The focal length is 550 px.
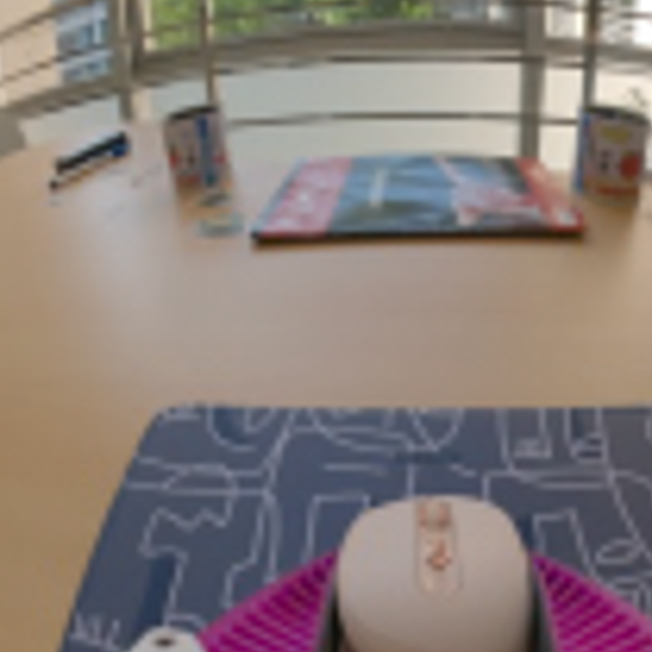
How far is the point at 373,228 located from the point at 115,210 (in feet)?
1.054

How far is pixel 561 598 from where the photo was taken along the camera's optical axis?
11.3 centimetres

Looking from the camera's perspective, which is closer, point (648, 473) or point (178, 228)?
point (648, 473)

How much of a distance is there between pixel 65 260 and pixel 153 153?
0.332m

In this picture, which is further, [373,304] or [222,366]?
[373,304]

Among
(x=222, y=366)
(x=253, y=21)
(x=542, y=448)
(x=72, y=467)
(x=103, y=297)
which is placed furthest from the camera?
(x=253, y=21)

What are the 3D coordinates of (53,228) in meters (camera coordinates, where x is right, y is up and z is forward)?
(-0.328, 0.115, 0.583)

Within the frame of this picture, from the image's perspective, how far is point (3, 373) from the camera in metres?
0.358

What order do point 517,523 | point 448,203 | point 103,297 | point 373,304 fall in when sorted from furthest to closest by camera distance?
1. point 448,203
2. point 103,297
3. point 373,304
4. point 517,523

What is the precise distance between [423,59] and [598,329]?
165.9 cm

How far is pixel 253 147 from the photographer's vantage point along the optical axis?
2.002 meters

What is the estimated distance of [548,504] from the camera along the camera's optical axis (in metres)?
0.212

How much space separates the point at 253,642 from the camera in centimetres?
10.2

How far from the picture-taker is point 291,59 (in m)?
1.793

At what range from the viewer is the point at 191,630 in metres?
0.188

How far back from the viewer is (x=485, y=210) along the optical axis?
1.484 ft

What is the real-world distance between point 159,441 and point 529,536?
7.43 inches

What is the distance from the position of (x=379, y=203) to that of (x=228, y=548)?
1.139ft

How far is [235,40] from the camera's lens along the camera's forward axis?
1803 mm

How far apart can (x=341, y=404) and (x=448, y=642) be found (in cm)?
18.3

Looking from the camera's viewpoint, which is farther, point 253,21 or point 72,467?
point 253,21

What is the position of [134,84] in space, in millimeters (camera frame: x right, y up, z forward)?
(-812, 965, 1971)

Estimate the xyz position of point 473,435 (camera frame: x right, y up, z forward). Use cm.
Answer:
(7.0, -5.2, 25.2)
